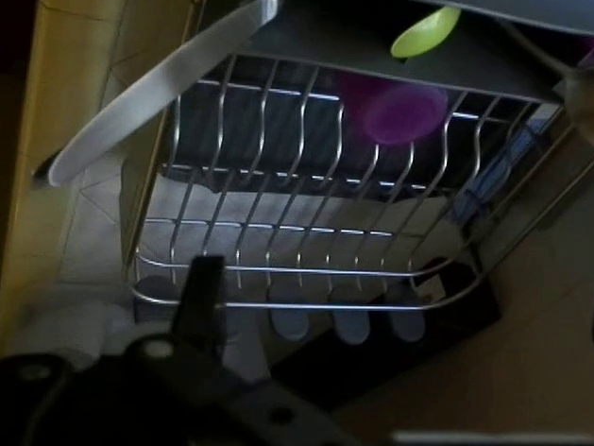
Question: Where along the depth axis is the spot at pixel column 166, row 265, counting from the camera? Report lengths in millimetres.
Answer: About 596 millimeters.

Question: how far apart the spot at pixel column 518, row 309 and the spot at pixel column 432, row 219
Report lengths in millimetres.
Answer: About 224 millimeters.

Question: Tell me the distance from the viewpoint to the silver knife seen at column 168, row 90. Report lengths in millimetres.
Answer: About 274 millimeters.

